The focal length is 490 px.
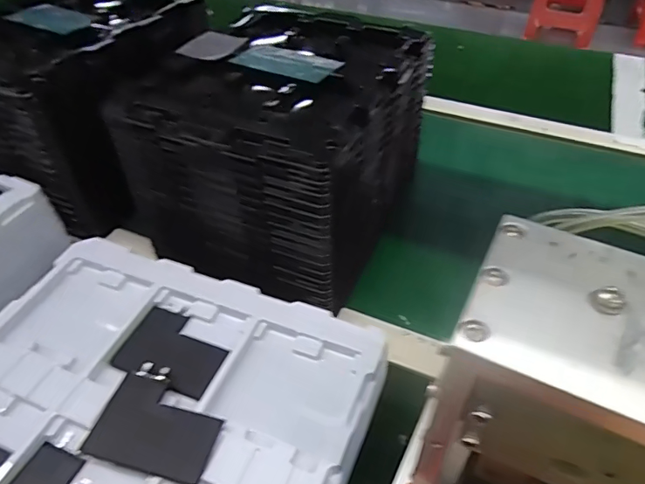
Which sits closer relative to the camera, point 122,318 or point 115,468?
point 115,468

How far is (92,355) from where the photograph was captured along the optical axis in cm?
39.5

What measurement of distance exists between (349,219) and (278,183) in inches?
3.28

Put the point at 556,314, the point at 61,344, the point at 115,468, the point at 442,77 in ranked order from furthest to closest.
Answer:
the point at 442,77 → the point at 61,344 → the point at 115,468 → the point at 556,314

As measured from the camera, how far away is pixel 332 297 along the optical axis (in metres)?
0.46

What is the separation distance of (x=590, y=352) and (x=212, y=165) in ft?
1.08

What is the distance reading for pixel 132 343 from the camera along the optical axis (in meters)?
0.41

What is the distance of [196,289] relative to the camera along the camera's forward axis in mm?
445

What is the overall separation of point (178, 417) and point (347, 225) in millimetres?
211

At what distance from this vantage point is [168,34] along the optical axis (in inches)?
20.79

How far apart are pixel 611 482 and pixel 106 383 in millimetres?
343

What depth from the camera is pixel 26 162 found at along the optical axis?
1.760 feet

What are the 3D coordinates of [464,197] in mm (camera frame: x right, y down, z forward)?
(196, -62, 667)

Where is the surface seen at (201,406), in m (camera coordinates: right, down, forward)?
(-0.089, 0.121, 0.360)

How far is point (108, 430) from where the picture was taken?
35.0 cm

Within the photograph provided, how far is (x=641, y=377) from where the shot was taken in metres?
0.16

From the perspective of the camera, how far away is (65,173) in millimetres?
513

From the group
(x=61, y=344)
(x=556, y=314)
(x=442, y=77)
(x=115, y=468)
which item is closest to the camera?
(x=556, y=314)

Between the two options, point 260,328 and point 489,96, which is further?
point 489,96

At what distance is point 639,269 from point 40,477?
0.39m

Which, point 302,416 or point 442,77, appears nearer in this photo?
point 302,416

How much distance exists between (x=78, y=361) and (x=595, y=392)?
370 millimetres

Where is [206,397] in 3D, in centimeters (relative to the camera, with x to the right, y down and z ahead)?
(-8.7, 11.7, 36.5)
